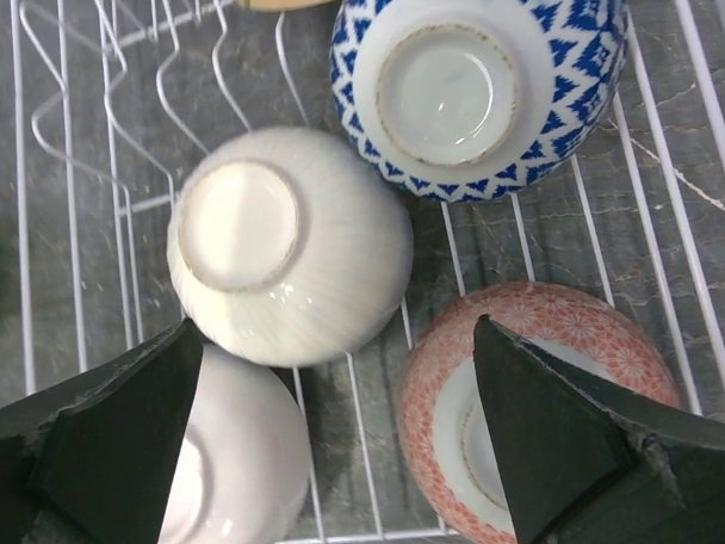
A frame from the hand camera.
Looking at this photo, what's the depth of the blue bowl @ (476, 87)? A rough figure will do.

17 centimetres or so.

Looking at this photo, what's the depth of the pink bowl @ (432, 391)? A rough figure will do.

20 centimetres or so.

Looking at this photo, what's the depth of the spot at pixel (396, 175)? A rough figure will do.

20 centimetres or so.

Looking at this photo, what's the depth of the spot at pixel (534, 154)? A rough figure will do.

18 centimetres or so.

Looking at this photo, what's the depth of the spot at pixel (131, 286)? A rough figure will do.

32 centimetres or so.

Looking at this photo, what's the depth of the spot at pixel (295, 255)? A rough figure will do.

21 centimetres or so.

